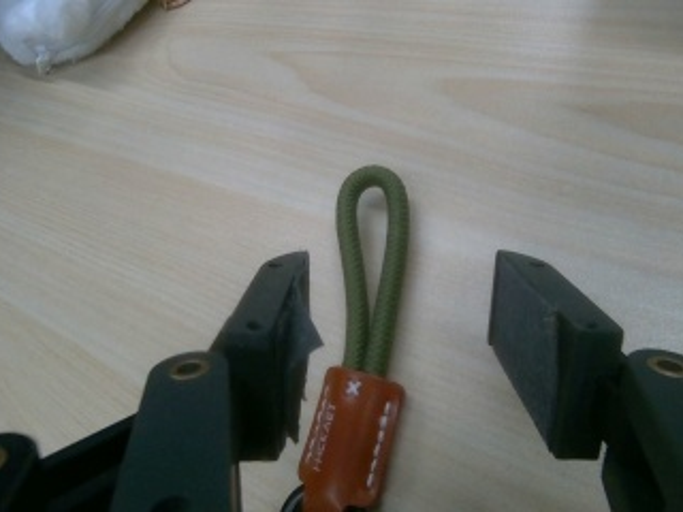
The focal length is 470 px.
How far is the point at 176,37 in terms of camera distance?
0.799 ft

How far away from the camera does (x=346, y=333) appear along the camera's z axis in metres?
0.14

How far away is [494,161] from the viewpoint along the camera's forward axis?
0.16 meters

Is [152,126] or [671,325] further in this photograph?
[152,126]

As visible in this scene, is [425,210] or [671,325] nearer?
[671,325]

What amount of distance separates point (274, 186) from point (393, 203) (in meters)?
0.06

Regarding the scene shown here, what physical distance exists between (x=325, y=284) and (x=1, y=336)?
0.497 ft

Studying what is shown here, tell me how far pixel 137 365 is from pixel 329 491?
0.304 feet

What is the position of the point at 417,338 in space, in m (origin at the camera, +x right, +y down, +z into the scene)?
(0.024, 0.026, 0.143)

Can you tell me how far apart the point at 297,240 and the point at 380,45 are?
0.09m

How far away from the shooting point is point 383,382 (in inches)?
5.14

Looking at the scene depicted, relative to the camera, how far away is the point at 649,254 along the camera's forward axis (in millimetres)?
129

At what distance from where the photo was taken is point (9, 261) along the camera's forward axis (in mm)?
223

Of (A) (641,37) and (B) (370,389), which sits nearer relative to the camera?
(B) (370,389)

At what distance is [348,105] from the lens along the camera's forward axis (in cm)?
18.7

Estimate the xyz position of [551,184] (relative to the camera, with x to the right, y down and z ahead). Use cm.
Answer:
(6.8, -2.3, 14.6)

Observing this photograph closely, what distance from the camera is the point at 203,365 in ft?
0.23
